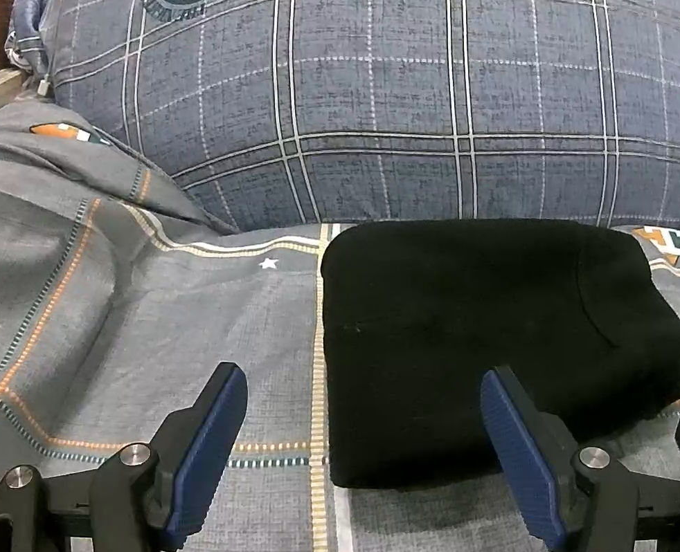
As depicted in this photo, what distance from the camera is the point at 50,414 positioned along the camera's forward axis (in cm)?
20.8

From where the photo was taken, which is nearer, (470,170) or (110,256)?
(110,256)

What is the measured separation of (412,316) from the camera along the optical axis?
183 millimetres

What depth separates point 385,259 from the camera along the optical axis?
21.1cm

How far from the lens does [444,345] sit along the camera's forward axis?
173 millimetres

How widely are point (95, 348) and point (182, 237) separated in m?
0.146

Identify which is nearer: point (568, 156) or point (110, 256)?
point (110, 256)

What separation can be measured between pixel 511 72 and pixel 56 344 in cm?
42.5

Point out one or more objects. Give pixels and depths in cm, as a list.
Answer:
- folded black fabric pants [478,350]: 17.3 cm

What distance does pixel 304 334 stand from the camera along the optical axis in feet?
0.900

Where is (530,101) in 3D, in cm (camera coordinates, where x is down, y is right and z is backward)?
(-16.3, 17.5, -34.5)

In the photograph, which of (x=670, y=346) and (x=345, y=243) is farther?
(x=345, y=243)

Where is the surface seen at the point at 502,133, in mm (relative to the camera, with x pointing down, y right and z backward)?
(-131, 147, -356)

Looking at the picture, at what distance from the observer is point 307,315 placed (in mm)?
289

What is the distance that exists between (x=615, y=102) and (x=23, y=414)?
54.3 centimetres

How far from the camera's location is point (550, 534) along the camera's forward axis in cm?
6.0

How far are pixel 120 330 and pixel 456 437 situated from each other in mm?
252

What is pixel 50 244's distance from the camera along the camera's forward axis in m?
0.255
